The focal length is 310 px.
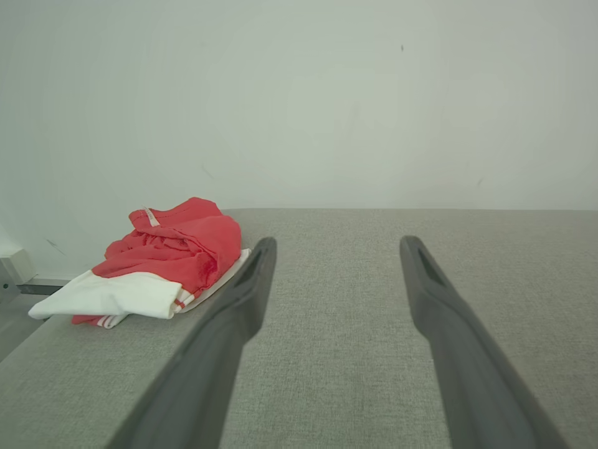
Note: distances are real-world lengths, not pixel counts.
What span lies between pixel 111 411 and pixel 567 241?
0.500m

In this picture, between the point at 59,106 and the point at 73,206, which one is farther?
the point at 73,206

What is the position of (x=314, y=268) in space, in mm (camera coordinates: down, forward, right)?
(49, 333, 19)

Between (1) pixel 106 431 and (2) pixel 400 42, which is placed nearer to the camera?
(1) pixel 106 431

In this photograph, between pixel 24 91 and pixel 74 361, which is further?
pixel 24 91

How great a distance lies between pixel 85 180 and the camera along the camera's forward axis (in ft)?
2.440

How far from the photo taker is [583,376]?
0.188 metres

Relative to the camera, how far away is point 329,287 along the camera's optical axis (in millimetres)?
301

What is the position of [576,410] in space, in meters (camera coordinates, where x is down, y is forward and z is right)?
(0.125, 0.171, 0.186)

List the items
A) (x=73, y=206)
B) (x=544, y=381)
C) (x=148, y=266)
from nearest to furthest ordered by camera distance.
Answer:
(x=544, y=381), (x=148, y=266), (x=73, y=206)

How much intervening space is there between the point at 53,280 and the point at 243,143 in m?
0.674

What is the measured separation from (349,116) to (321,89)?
0.074 m

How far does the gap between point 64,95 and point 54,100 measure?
2.9cm

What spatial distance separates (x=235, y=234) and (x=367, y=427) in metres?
0.237

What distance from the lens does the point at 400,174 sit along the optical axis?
61.9cm

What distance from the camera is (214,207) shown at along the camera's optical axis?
18.71 inches

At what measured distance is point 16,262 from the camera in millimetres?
840

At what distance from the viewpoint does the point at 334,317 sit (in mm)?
266

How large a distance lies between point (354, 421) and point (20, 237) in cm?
101.0

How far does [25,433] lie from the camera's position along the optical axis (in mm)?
216

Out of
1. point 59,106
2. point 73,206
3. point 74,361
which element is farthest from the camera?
point 73,206

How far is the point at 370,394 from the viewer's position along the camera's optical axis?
203mm

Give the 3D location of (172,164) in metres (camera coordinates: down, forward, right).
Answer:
(-0.129, 0.690, -0.268)
